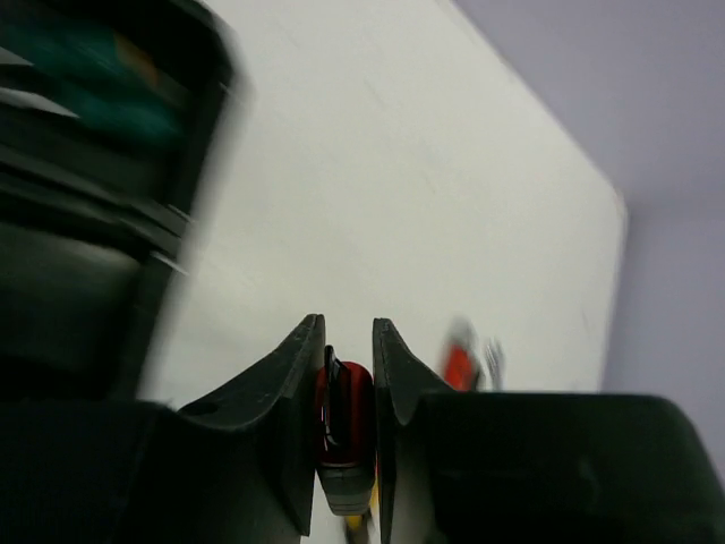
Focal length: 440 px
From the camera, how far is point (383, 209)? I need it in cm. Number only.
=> 41.8
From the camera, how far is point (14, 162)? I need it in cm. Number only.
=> 18.7
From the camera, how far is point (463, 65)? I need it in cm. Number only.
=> 48.0
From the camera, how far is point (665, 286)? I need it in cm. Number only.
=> 79.8
